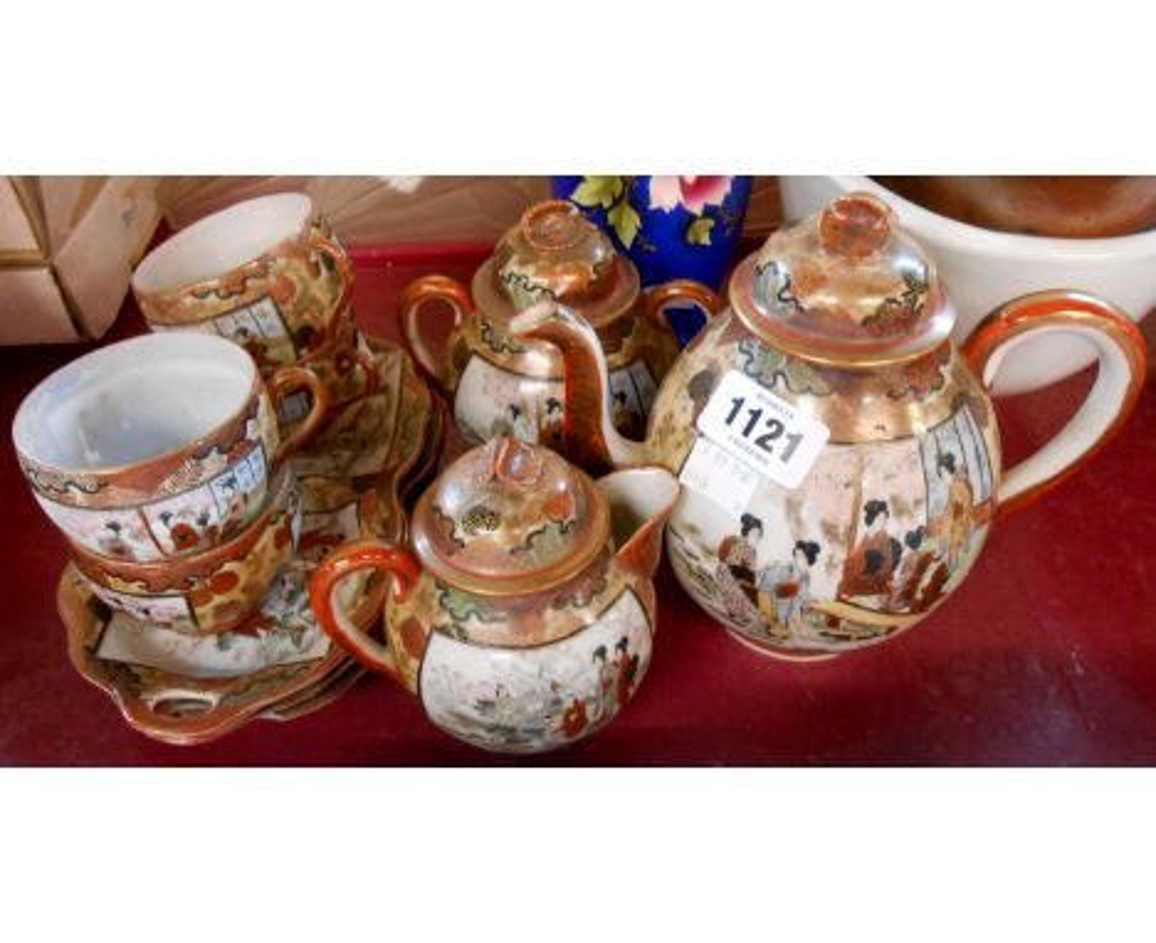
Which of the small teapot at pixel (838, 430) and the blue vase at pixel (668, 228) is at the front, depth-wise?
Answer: small teapot
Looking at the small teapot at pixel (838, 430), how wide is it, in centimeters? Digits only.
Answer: 17.9
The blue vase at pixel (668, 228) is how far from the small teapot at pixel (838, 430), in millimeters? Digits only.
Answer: 193
